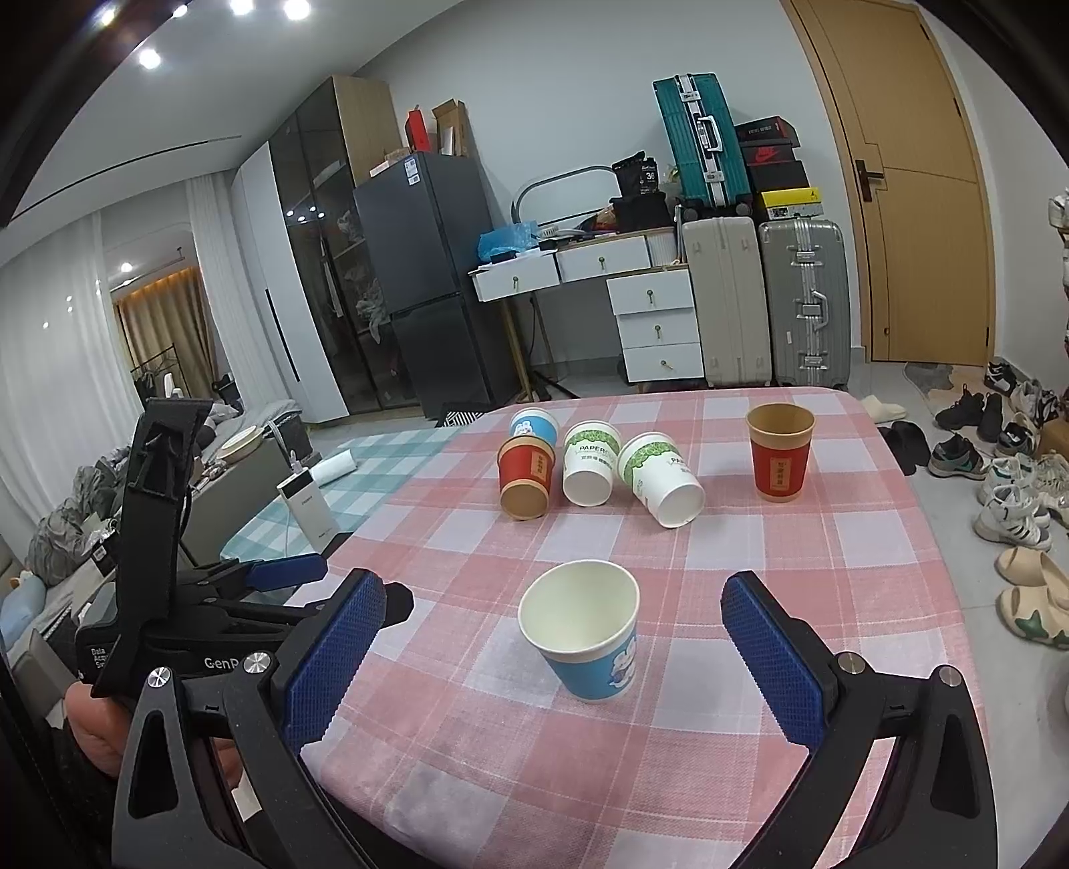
[INFO] the red cup at x=525, y=460 span across: 6.0 cm.
[INFO] the red cup at x=525, y=460 length: 10.2 cm.
